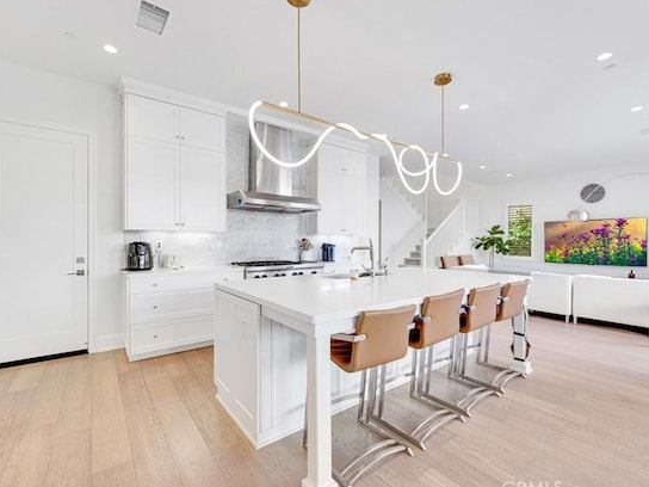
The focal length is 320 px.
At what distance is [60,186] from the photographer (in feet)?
10.8

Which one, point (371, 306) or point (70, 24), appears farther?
point (70, 24)

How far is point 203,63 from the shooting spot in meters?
3.00

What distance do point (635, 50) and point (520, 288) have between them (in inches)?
88.5

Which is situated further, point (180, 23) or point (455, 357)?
point (455, 357)

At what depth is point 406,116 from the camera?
13.8 ft

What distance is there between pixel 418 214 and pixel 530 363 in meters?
5.68

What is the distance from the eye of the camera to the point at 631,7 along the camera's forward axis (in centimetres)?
223

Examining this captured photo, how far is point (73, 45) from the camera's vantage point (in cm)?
276

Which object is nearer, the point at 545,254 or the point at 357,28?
the point at 357,28

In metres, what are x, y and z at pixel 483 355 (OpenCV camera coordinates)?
(1.68, 1.17, 3.36)

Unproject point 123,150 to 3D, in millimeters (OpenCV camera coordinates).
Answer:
(-2154, -992, 3442)

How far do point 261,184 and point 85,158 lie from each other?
6.37ft

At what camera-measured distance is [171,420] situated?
2.17m

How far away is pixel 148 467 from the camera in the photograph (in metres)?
1.74

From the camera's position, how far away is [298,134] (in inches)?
194

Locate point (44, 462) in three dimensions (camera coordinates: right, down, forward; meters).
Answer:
(-1.54, 1.21, 1.77)

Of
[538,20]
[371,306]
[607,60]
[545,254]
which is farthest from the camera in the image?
[545,254]

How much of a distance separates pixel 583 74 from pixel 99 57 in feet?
15.1

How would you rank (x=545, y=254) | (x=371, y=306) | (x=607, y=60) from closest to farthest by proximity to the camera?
(x=371, y=306), (x=607, y=60), (x=545, y=254)

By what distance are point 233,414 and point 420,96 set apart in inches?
143

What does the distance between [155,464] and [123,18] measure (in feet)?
9.94

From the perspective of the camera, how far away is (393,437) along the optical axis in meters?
2.00
